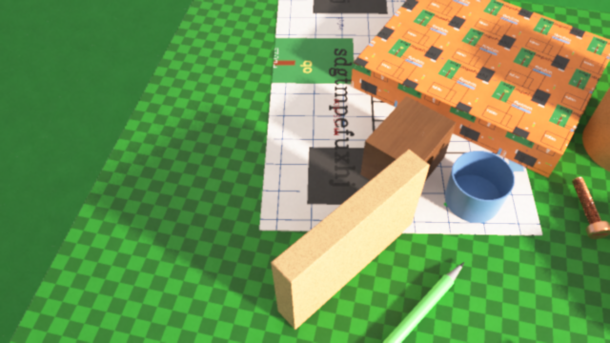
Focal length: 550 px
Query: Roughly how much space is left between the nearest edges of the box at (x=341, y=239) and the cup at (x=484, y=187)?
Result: 4.5 cm
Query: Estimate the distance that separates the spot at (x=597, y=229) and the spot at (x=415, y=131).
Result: 20.8 cm
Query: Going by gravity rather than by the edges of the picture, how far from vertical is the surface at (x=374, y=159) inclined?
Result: 0°
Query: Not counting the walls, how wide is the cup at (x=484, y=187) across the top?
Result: 6.1 cm
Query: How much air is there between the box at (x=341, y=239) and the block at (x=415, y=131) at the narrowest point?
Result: 1.6 cm
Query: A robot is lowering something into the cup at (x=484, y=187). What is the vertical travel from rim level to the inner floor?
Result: 4.1 cm
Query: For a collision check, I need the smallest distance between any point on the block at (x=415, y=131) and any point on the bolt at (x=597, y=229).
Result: 13.8 cm
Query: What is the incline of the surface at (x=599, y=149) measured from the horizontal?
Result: 89°
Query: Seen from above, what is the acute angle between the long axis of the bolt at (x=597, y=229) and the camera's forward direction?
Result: 3°
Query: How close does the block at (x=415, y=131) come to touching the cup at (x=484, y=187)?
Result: 2.1 cm
